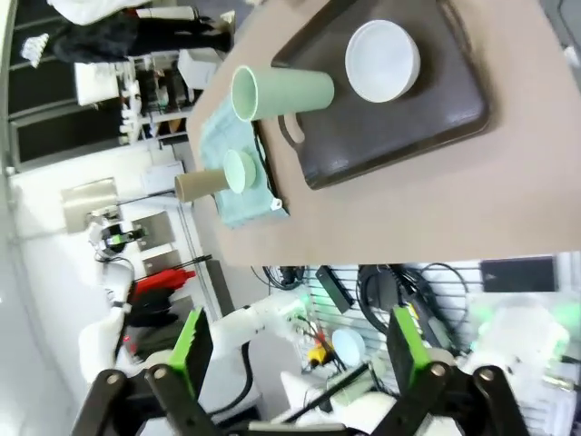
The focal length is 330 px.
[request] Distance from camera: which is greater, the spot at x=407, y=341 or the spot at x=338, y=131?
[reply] The spot at x=338, y=131.
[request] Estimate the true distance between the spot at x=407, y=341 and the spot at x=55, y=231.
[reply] 415.0 cm.
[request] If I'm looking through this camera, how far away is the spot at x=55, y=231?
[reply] 318.0 cm.
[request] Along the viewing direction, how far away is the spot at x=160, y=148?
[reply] 389.7 cm.
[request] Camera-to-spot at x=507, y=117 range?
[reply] 32.4 cm.
